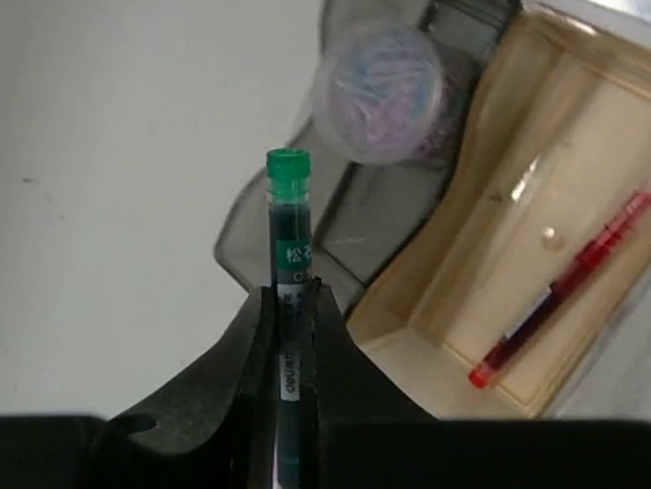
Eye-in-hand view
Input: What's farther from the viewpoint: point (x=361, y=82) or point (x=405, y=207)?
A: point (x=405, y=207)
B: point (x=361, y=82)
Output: A
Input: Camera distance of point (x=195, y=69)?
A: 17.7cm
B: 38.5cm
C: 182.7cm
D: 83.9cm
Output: B
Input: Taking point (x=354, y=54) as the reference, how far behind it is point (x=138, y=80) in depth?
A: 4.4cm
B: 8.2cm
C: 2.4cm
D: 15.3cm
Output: D
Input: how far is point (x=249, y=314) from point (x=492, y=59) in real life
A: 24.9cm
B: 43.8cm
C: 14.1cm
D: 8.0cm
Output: C
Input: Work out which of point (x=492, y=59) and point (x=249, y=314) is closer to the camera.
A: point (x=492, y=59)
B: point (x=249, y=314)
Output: B
